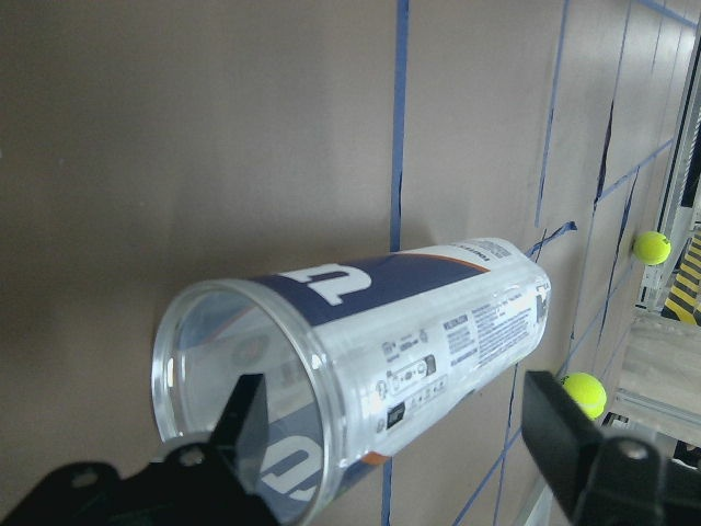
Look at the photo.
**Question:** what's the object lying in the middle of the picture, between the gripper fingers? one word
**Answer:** can

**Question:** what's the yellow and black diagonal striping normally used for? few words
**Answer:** warning of a hazard

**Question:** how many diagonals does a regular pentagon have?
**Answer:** A regular pentagon has five diagonals.

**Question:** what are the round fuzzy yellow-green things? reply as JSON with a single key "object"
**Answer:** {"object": "tennis ball"}

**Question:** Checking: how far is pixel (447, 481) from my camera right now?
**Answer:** 44.0 centimetres

